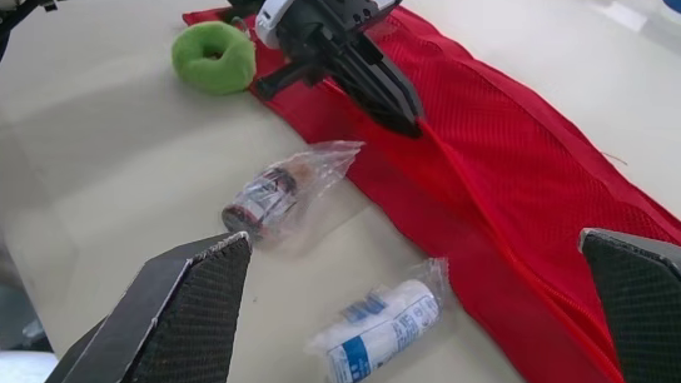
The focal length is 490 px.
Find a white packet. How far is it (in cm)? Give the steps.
Position in the image: (269, 208)
Edges: (274, 164), (312, 202)
Size in the image = √((312 − 274)² + (202 − 164)²) = 54 px
Physical size ≈ 3.6 cm
Distance from the camera = focal length × physical size ÷ size in the image = 490 × 3.6 ÷ 54 = 32.7 cm
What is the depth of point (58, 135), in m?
0.332
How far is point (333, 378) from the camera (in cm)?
23.8
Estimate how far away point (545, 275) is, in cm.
28.1
